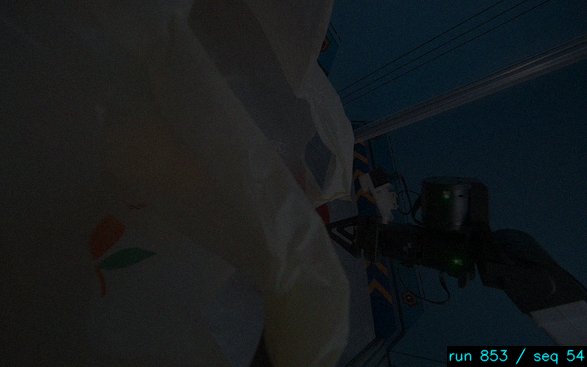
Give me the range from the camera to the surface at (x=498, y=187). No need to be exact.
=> 61 cm from the camera.
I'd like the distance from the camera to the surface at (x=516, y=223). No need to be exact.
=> The surface at (x=516, y=223) sits about 57 cm away.
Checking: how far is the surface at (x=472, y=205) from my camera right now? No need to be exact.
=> I'd say 26 cm.
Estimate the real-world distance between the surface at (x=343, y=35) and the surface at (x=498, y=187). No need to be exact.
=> About 62 cm.
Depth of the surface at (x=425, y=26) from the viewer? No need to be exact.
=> Its depth is about 51 cm.
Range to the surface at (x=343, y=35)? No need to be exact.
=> About 53 cm.
